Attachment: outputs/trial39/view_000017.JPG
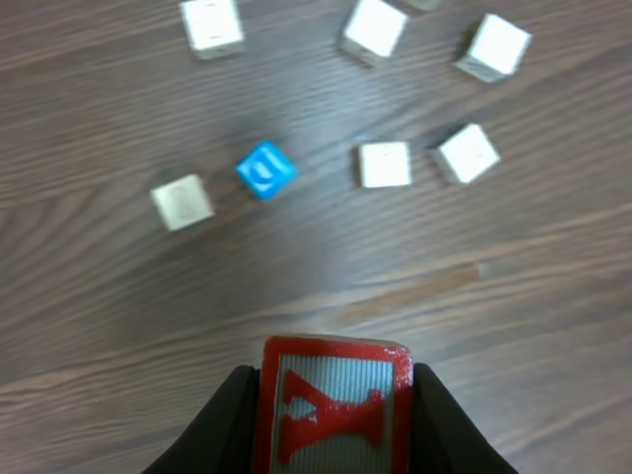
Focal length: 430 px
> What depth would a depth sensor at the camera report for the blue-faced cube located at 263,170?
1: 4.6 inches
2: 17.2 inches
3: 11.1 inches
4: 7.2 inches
3
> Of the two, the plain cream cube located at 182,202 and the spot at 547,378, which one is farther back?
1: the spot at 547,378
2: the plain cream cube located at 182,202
1
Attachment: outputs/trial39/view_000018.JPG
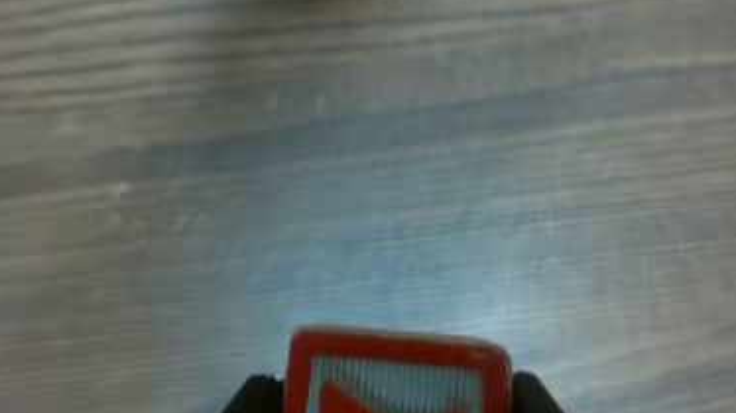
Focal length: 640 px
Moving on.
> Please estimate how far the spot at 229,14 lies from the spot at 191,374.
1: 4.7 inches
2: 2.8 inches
1
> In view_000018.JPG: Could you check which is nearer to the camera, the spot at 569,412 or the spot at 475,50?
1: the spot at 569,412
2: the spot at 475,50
2
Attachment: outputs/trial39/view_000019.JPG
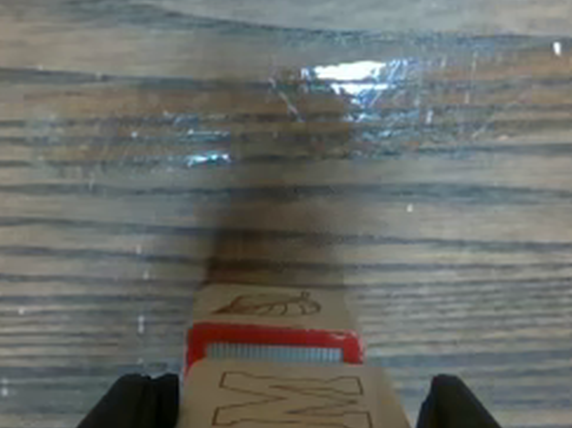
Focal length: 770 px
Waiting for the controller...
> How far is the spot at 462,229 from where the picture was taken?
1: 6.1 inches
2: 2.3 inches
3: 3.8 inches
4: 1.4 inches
1
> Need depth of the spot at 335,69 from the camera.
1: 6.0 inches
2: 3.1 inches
1
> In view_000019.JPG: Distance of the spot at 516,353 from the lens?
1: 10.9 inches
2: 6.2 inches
2
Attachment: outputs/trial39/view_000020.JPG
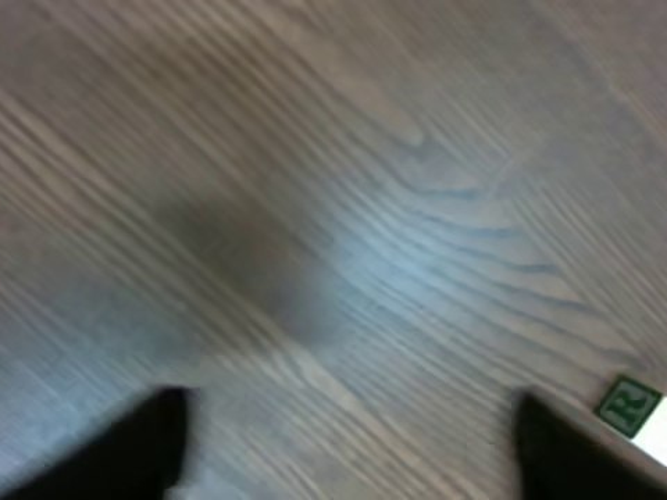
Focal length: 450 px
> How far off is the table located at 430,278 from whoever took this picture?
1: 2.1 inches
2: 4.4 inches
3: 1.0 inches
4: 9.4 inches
4
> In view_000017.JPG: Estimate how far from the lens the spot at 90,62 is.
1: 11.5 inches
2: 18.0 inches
1
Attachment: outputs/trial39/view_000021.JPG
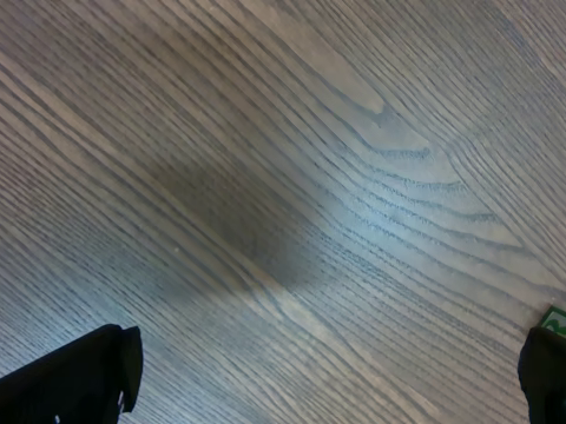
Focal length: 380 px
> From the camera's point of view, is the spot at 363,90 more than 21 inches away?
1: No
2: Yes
1
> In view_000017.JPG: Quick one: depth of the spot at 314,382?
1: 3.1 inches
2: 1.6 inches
1
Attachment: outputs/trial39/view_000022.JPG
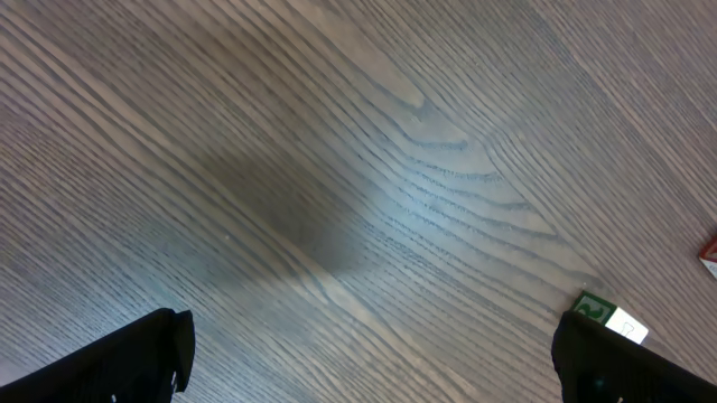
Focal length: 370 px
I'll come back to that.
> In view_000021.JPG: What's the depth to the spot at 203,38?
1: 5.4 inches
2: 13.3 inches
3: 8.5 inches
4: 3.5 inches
3
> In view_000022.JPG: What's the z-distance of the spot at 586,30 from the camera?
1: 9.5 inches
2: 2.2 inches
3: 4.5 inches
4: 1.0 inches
1
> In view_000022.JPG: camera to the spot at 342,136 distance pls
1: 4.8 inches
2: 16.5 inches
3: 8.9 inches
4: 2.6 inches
3
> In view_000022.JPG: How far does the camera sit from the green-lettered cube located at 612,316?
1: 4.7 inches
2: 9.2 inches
2
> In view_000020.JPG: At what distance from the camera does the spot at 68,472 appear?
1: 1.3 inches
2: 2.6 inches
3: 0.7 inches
2
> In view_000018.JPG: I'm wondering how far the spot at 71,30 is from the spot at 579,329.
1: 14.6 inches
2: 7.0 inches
2
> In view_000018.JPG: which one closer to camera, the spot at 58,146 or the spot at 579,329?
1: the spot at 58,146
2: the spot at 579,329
1
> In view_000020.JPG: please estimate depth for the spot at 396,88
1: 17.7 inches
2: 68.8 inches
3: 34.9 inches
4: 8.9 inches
4
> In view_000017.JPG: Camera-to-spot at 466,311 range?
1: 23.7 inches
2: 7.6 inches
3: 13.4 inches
3
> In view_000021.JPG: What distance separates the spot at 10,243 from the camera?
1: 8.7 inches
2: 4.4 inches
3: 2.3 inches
1
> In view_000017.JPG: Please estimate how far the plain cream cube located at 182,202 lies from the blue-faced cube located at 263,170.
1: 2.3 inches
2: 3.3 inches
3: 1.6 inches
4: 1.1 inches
1
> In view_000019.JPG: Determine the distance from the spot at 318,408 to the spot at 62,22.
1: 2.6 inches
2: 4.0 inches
2
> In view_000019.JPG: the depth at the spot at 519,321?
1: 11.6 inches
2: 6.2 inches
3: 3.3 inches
2
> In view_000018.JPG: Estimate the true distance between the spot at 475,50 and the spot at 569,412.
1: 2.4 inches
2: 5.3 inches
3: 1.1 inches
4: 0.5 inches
2
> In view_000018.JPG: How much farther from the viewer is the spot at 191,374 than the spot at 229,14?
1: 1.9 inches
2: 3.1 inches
1
